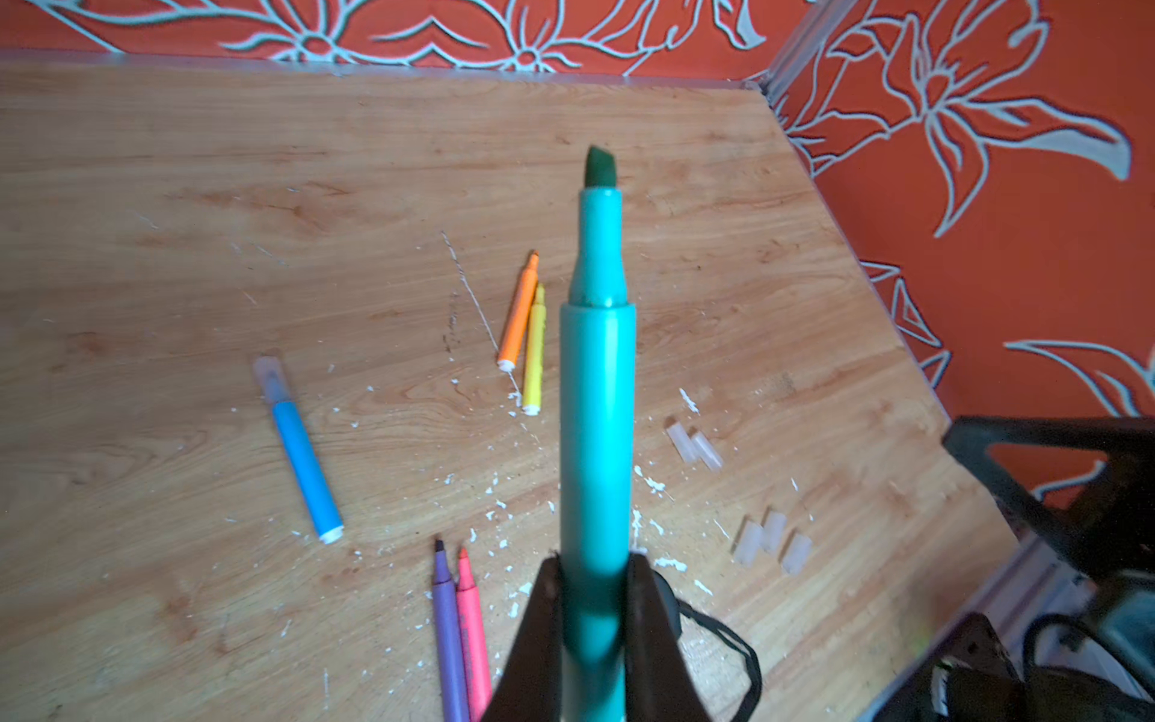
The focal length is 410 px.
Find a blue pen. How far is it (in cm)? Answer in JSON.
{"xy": [266, 367], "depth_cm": 29.8}
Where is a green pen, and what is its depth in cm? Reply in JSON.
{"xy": [599, 317], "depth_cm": 7.2}
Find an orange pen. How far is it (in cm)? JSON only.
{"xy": [523, 299], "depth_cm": 38.3}
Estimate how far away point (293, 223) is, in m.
0.349
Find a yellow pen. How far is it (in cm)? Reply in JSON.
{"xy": [535, 344], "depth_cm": 37.0}
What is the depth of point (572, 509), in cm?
8.0
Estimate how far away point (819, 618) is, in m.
0.380
